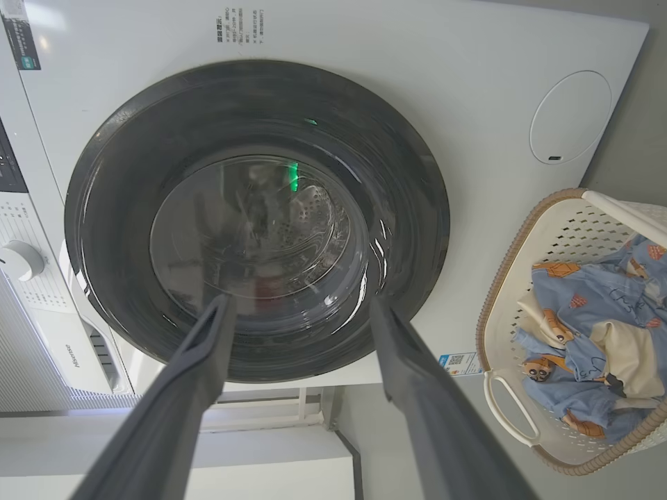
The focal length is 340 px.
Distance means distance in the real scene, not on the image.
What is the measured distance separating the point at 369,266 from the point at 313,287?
0.349ft

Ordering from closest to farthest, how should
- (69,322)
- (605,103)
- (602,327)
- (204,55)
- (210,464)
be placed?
(204,55) < (602,327) < (605,103) < (69,322) < (210,464)

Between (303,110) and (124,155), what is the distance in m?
0.180

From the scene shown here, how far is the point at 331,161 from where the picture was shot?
377 millimetres

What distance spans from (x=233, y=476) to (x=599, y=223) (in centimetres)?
159.7

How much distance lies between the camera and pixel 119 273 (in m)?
0.400

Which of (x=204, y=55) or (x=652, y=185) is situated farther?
(x=652, y=185)

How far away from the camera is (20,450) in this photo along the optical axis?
150.0 centimetres

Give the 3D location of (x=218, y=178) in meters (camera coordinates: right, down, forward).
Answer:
(-0.139, -0.087, 0.400)

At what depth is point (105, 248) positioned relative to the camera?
374 millimetres

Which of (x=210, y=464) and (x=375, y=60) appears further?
(x=210, y=464)

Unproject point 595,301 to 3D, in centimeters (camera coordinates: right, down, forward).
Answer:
(27.8, 5.5, 39.2)

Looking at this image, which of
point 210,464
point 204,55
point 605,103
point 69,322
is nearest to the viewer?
point 204,55

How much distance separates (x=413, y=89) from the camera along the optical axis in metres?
0.372

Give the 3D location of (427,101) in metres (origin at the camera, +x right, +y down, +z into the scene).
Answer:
(0.101, -0.162, 0.381)

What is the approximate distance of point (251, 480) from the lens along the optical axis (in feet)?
4.709

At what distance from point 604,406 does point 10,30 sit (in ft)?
2.276

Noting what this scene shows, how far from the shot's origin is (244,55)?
0.323 meters

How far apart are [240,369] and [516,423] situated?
392 mm

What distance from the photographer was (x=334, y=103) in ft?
1.061

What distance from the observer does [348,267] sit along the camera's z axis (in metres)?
0.519

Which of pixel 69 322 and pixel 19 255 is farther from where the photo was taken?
pixel 69 322

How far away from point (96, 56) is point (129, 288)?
26.9 centimetres
